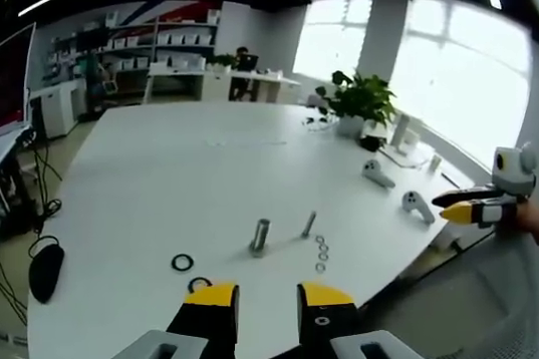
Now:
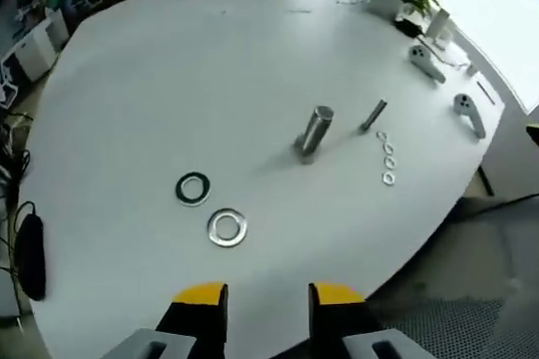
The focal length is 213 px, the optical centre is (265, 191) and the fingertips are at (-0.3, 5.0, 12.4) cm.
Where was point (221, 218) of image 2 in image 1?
[197, 283]
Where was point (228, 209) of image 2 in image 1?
[202, 278]
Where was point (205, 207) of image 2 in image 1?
[189, 274]
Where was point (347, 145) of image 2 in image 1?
[291, 246]
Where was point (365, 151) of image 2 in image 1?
[304, 250]
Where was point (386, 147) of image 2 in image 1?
[323, 247]
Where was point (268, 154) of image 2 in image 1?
[232, 249]
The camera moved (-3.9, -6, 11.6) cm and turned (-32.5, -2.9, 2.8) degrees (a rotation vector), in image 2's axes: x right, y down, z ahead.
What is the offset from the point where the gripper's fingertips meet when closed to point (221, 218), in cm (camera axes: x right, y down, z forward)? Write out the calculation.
In image 1: (197, 283)
Lens distortion: too large to triangulate
Estimated depth ≈ 19.6 cm
Right of the camera = (x - centre x) * depth / focal length = (221 - 265) * 19.6 / 213 = -4.0 cm
Down from the camera = (y - centre y) * depth / focal length = (218 - 191) * 19.6 / 213 = 2.5 cm
Offset = (right, down, depth) - fingertips = (-4.0, 2.5, 19.6) - (-0.3, 5.0, 12.4) = (-3.7, -2.5, 7.2) cm
Between the fingers? no
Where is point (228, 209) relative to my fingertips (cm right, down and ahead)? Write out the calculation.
In image 1: (202, 278)
Lens distortion: too large to triangulate
Estimated depth ≈ 20.0 cm
Right of the camera = (x - centre x) * depth / focal length = (228 - 265) * 20.0 / 213 = -3.5 cm
Down from the camera = (y - centre y) * depth / focal length = (209 - 191) * 20.0 / 213 = 1.7 cm
Offset = (right, down, depth) - fingertips = (-3.5, 1.7, 20.0) - (-0.3, 5.0, 12.4) = (-3.2, -3.3, 7.6) cm
Between the fingers? no
